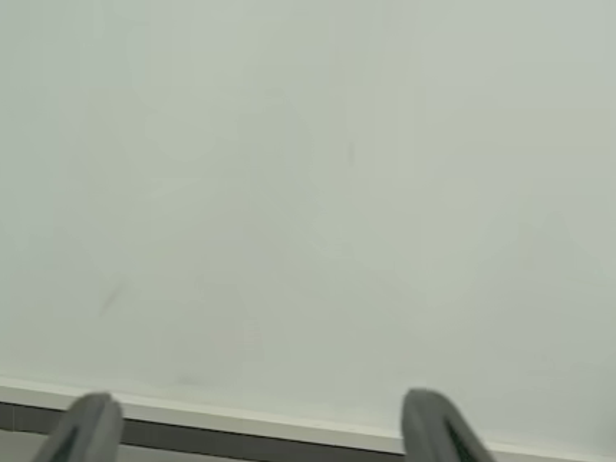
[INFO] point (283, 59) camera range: 25.0 inches.
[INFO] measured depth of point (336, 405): 30.9 inches.
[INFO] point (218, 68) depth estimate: 25.0 inches.
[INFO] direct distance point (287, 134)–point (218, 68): 3.3 inches.
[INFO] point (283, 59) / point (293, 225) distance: 6.0 inches.
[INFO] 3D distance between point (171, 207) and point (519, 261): 13.7 inches.
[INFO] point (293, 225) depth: 27.4 inches.
